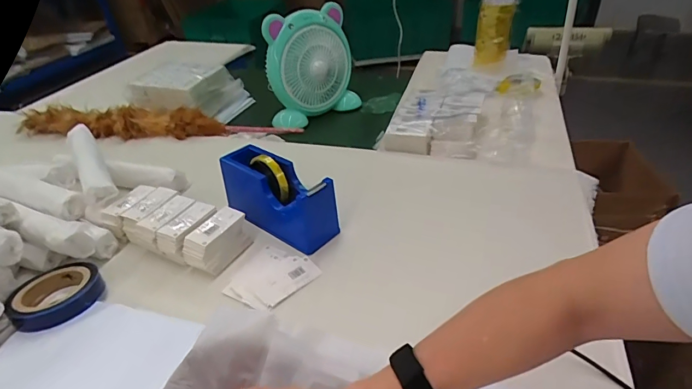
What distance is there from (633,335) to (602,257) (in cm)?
5.3

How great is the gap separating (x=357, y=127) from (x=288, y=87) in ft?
0.674

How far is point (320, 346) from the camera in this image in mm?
442

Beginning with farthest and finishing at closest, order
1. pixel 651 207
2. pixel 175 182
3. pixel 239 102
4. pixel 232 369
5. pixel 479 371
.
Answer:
pixel 651 207 > pixel 239 102 > pixel 175 182 > pixel 232 369 > pixel 479 371

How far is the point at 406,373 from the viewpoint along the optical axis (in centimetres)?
34.3

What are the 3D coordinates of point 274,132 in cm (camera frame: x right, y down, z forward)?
(-17.1, -14.8, 100.6)

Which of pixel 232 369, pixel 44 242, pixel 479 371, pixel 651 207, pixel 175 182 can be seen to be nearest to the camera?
pixel 479 371

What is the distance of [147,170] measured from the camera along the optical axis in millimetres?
780

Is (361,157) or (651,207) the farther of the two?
(651,207)

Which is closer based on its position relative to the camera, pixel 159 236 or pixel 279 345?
pixel 279 345

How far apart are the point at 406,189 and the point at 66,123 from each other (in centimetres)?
79.1

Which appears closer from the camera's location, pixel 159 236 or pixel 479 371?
pixel 479 371

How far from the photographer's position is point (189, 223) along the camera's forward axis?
0.634 meters

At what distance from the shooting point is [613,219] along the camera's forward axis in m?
1.304

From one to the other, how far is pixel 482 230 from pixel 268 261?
0.473 m

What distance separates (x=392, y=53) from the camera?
7.417 feet

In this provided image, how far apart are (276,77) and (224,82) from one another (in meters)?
0.177

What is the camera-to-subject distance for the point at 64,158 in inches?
32.49

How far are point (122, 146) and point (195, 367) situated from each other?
72.6 centimetres

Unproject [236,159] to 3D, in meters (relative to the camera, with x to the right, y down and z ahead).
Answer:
(-0.175, -0.055, 0.673)

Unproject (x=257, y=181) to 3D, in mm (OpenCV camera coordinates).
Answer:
(-138, -21, 658)

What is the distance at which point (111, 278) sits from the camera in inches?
24.59

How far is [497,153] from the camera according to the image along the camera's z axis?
32.51 inches
